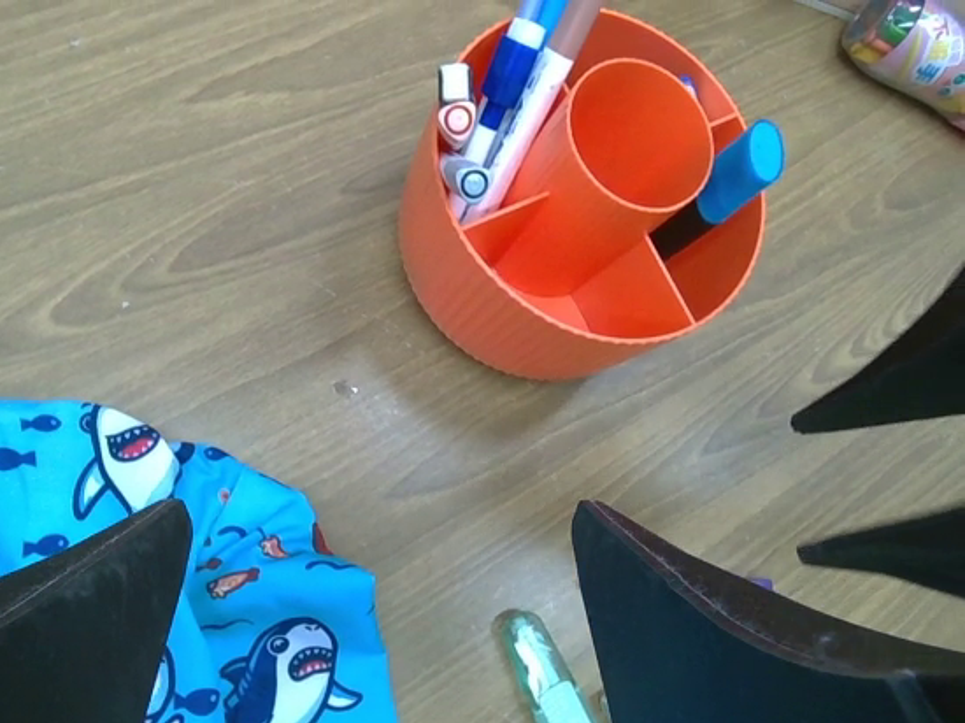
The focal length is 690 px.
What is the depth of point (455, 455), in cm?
34.4
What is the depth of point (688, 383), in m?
0.38
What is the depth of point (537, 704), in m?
0.32
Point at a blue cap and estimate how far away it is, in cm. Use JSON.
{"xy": [751, 162], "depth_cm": 24.8}
